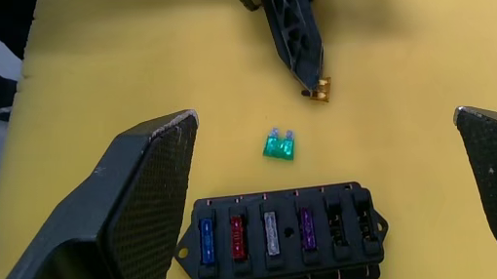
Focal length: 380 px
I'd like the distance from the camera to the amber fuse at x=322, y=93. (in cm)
25.0 centimetres.
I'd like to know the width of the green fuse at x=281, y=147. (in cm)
1.7 centimetres.
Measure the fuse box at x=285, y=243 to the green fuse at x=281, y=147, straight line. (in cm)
6.1 centimetres.
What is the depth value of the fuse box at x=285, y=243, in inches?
7.1 inches.
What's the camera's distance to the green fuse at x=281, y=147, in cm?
22.8 centimetres.
